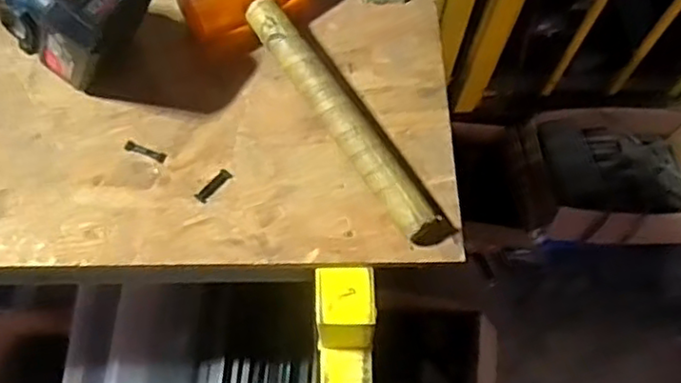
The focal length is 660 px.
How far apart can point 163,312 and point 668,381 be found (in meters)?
1.154

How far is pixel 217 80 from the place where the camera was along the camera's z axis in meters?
0.553

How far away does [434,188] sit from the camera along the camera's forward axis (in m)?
0.517

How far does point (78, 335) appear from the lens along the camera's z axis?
0.868 metres

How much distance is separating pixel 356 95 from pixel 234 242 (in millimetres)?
161

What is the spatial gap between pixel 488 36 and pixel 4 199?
90.4 centimetres

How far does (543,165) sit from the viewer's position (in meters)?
1.345

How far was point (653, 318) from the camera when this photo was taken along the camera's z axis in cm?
146.6

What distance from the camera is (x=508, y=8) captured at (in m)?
1.121

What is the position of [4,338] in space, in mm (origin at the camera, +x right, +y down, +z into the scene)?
(-537, 235, 1038)

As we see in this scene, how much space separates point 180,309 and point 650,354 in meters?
1.104

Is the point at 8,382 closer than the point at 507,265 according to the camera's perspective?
Yes

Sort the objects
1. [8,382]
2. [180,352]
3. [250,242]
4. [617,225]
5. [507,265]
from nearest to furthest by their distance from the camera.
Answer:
1. [250,242]
2. [180,352]
3. [8,382]
4. [617,225]
5. [507,265]

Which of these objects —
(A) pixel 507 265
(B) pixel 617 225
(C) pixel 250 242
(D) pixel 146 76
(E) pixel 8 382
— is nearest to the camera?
(C) pixel 250 242

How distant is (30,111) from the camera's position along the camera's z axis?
537 millimetres

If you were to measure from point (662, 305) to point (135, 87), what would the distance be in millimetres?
1312

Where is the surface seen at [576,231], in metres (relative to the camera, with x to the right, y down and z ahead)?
(0.466, 0.080, 1.313)

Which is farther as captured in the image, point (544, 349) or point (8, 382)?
point (544, 349)

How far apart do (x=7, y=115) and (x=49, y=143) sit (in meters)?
0.046

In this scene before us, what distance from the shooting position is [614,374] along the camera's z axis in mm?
1479

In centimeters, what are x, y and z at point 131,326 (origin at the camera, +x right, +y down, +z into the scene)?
(-27.0, 17.5, 84.6)

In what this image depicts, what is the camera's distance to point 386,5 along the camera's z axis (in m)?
0.594

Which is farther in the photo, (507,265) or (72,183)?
(507,265)
